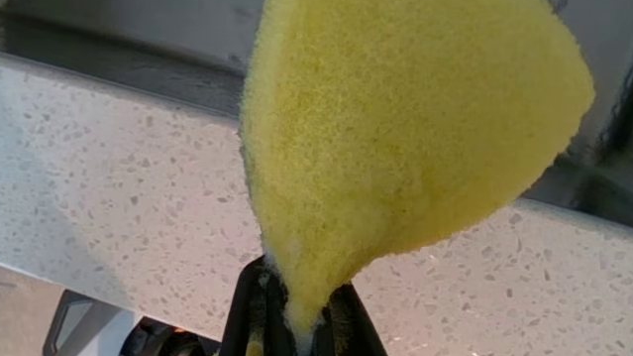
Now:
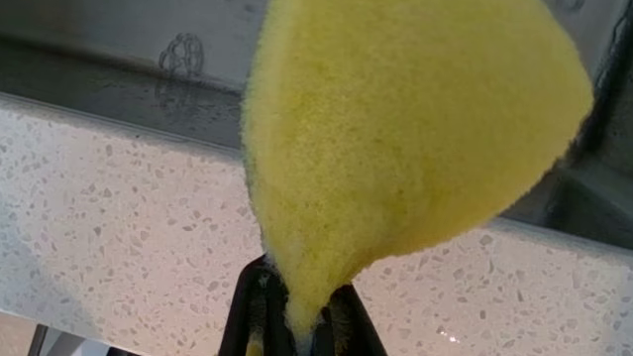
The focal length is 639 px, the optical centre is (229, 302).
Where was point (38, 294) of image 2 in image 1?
[72, 261]
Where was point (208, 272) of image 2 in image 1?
[241, 243]
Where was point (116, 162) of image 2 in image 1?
[156, 133]
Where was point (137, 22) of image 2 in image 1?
[173, 9]
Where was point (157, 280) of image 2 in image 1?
[190, 250]
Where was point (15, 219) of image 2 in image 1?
[54, 187]
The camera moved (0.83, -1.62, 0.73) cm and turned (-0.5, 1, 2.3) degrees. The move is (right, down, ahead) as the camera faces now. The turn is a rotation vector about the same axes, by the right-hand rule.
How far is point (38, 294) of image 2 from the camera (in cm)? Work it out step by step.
In image 1: (72, 261)
Lens distortion: small
Corrected for the turn = (72, 261) rotated by (0.5, -1, -2.3) degrees = (58, 262)
Parallax in y = 262 − 294 = -32 px
Pixels from centre = 262 − 302 = -40 px
Depth = (focal length × move down − pixels from centre × move ahead) ÷ parallax = (639 × (-1.62) − (-40) × 0.73) ÷ (-32) = (-1035.18 − (-29.2)) ÷ (-32) = -1005.98 ÷ (-32) = 31.4 cm
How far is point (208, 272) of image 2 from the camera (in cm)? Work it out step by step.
In image 1: (241, 243)
Lens distortion: small
Corrected for the turn = (241, 243) rotated by (0.5, -1, -2.3) degrees = (227, 237)
Parallax in y = 237 − 272 = -35 px
Pixels from centre = 237 − 302 = -65 px
Depth = (focal length × move down − pixels from centre × move ahead) ÷ parallax = (639 × (-1.62) − (-65) × 0.73) ÷ (-35) = (-1035.18 − (-47.45)) ÷ (-35) = -987.73 ÷ (-35) = 28.2 cm
